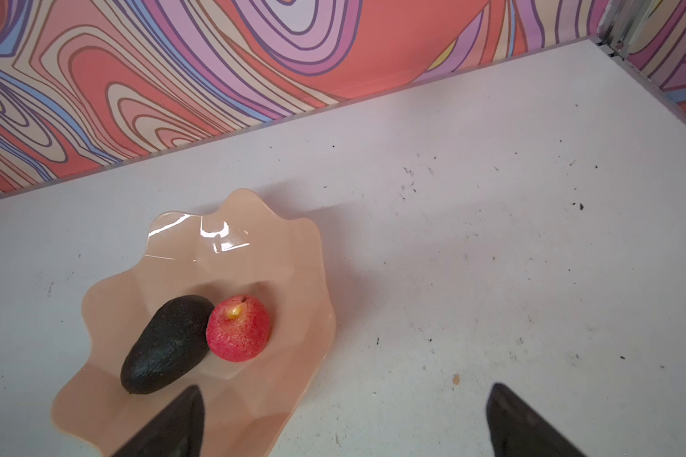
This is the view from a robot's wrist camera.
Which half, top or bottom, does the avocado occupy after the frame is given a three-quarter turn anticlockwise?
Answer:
top
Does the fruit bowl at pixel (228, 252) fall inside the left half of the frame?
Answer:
yes
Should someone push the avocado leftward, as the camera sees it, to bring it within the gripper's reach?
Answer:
no
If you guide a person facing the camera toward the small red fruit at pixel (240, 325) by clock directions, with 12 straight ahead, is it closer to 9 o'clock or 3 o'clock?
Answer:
3 o'clock
